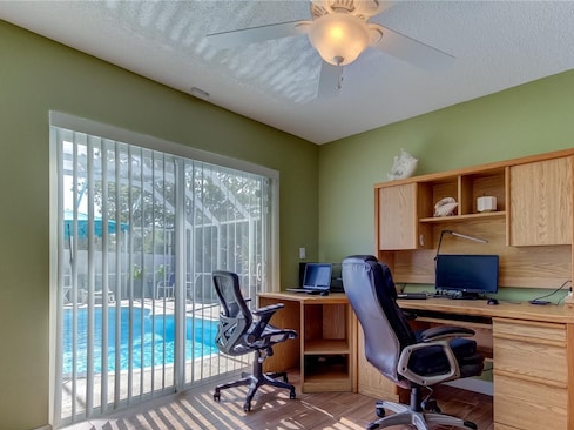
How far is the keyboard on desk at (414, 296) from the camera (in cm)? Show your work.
Edge pixels: (397, 296), (427, 296)
Actual span ≈ 26.2 cm
Span in pixels = 427 − 397 = 30 px
Focal length ≈ 330 px
Distance = focal length × actual span / span in pixels = 330 × 26.2 / 30 = 288.2 cm
